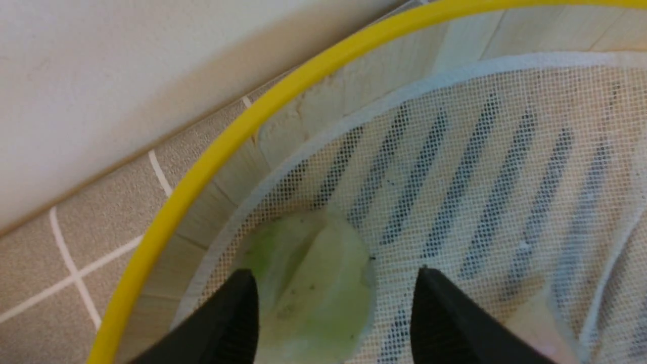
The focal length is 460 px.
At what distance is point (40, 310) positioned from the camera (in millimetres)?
178

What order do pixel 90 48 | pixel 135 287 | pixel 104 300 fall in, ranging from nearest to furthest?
pixel 135 287 < pixel 90 48 < pixel 104 300

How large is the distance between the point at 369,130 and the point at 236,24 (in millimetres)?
63

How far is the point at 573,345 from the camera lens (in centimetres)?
13.5

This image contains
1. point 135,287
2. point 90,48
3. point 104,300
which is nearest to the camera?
point 135,287

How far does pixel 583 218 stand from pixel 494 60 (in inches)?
2.43

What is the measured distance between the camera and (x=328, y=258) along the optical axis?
14.4 cm

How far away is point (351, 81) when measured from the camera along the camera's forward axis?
0.145 meters

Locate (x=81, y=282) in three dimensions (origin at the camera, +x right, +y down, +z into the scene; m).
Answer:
(-0.097, 0.037, 0.181)

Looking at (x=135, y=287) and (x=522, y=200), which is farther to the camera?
(x=522, y=200)

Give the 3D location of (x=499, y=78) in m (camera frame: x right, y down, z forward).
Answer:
(0.063, -0.040, 0.166)

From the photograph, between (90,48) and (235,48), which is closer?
(90,48)

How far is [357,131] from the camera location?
0.530 ft

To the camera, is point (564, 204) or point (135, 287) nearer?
point (135, 287)

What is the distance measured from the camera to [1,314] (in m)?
0.178

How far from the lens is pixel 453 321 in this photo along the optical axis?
8.8 centimetres

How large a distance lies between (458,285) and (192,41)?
12.4cm

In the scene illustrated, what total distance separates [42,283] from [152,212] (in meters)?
0.050

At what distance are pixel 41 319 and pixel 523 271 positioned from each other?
17.8cm

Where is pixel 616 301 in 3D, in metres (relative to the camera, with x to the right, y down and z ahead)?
(0.093, 0.036, 0.146)

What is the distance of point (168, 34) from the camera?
0.154m

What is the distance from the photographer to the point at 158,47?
15.7 centimetres

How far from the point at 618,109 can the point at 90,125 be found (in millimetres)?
189
